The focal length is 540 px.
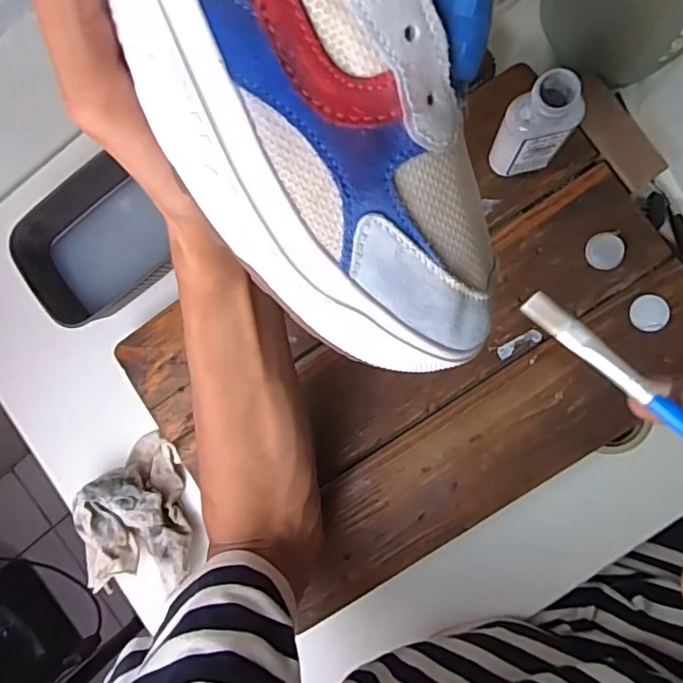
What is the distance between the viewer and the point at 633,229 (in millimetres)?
410

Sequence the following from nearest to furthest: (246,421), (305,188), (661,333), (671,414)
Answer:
(671,414)
(305,188)
(246,421)
(661,333)

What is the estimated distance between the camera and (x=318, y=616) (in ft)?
1.43

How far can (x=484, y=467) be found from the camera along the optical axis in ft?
1.38

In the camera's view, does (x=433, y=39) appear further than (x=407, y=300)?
No

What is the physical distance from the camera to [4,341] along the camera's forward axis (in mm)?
501

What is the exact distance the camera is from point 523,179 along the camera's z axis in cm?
42.0

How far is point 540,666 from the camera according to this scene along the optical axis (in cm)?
38.8

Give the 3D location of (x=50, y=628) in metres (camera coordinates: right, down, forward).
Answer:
(-0.677, 0.669, 1.254)

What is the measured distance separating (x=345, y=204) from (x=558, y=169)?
12.53 inches

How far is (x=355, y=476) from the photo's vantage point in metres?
0.44

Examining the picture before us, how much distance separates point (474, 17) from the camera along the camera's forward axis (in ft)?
0.49

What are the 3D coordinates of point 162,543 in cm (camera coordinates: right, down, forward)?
(-15.5, 17.5, 46.6)

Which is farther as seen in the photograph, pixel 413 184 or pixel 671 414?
pixel 413 184

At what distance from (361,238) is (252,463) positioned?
0.20 metres

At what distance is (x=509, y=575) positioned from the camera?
0.48 meters

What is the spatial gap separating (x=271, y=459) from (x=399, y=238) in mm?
198

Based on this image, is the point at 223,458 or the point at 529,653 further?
the point at 529,653

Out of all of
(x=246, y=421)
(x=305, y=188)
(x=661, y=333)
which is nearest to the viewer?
(x=305, y=188)

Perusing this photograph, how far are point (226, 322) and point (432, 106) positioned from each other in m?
0.14

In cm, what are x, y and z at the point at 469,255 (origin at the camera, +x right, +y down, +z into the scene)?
(4.4, -2.9, 18.4)

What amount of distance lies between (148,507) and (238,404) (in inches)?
9.09
